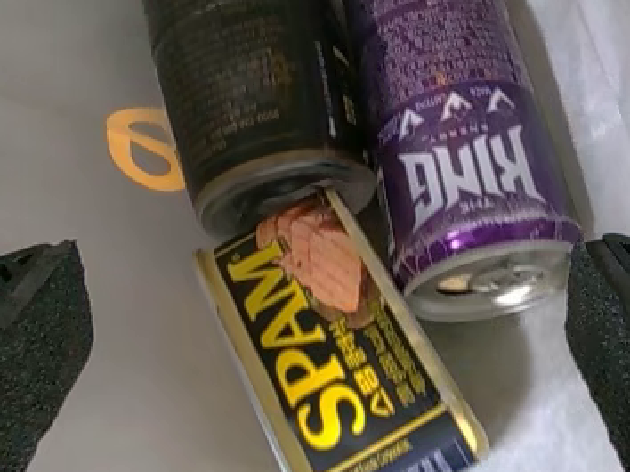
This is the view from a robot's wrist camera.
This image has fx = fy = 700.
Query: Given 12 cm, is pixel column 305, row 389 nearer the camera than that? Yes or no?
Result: no
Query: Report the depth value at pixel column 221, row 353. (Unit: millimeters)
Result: About 245 mm from the camera.
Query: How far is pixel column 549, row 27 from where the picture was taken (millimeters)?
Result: About 252 mm from the camera.
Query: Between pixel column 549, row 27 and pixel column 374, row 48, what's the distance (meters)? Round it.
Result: Straight line: 0.08 m.
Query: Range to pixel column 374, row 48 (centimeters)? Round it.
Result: 22 cm from the camera.
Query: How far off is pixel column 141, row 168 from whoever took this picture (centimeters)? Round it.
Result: Pixel column 141, row 168 sits about 28 cm away.
